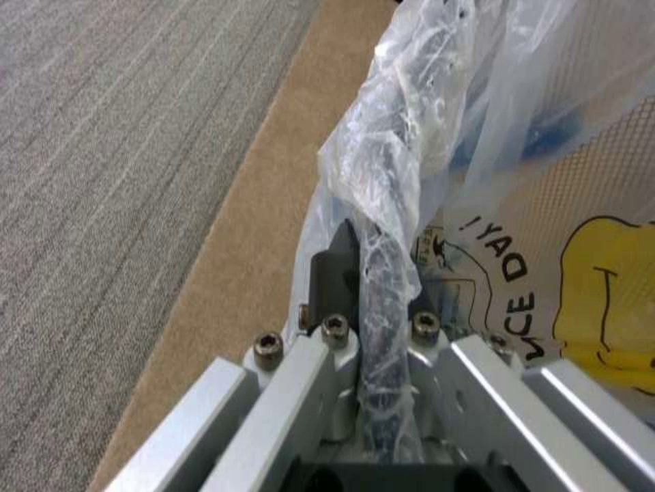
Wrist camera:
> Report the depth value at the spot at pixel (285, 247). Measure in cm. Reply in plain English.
57.9 cm or so.
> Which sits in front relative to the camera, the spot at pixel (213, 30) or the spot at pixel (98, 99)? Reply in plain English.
The spot at pixel (98, 99) is closest.
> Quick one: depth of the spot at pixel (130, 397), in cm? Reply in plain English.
44.1 cm.
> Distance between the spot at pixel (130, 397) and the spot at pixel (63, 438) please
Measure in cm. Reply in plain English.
7.8 cm or so.
